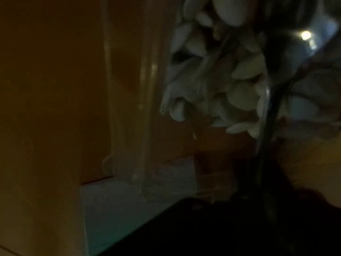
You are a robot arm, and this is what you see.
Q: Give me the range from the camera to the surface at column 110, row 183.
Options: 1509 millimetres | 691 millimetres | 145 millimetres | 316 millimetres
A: 316 millimetres
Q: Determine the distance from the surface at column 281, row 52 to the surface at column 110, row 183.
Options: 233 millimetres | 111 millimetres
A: 233 millimetres
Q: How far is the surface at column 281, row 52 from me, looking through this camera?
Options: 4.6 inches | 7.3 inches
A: 4.6 inches
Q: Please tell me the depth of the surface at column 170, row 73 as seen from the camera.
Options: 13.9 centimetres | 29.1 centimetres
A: 13.9 centimetres
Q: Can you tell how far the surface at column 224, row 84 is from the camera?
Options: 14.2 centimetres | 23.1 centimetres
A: 14.2 centimetres
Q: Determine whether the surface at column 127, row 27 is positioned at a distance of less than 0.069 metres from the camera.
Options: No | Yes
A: No
